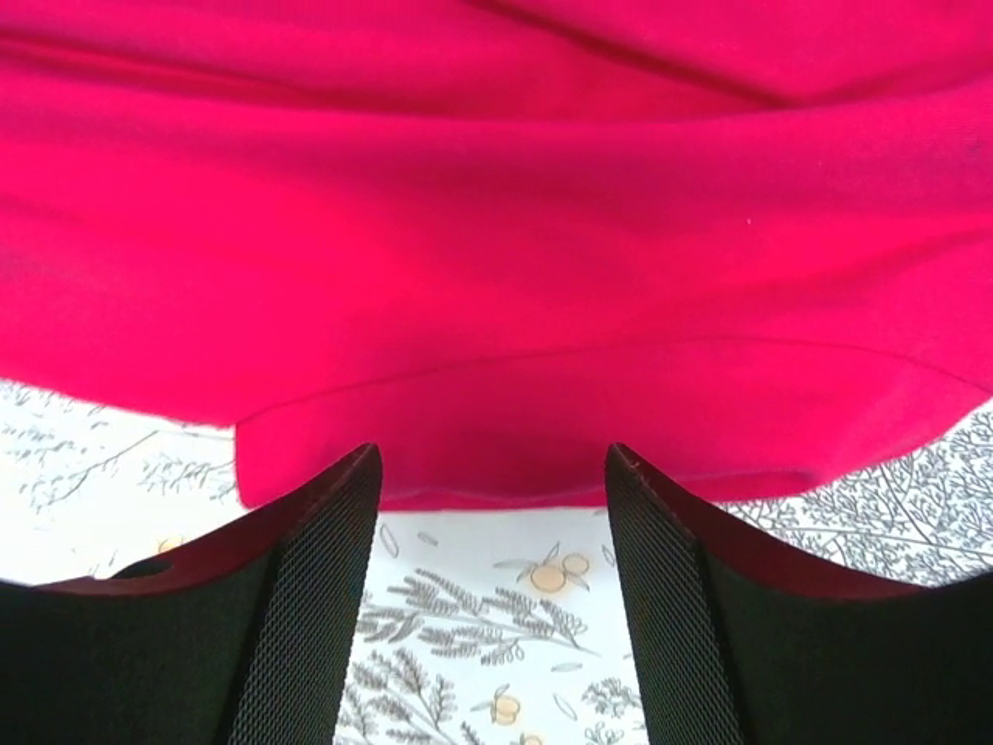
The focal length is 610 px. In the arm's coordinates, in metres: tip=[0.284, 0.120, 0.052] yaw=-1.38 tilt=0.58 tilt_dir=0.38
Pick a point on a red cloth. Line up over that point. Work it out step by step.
Red cloth: pixel (494, 241)
Spot straight below the gripper: (508, 407)
Gap right in the picture: about -0.004 m
Gap up in the picture: about 0.050 m
Picture right, in the arm's axes = (cos(yaw), sin(yaw)) = (cos(-1.38), sin(-1.38)) = (0.190, -0.982)
Picture up, in the arm's axes = (-sin(yaw), cos(yaw)) = (0.982, 0.190)
Move = gap right * picture right + gap up * picture up = -0.004 * (0.190, -0.982) + 0.050 * (0.982, 0.190) = (0.048, 0.013) m
New position = tip + move = (0.284, 0.120) + (0.048, 0.013) = (0.332, 0.133) m
Distance to move = sqrt(0.048^2 + 0.013^2) = 0.050 m
Lined up before the move (within 0.02 m)? 0.050 >= 0.02, so no
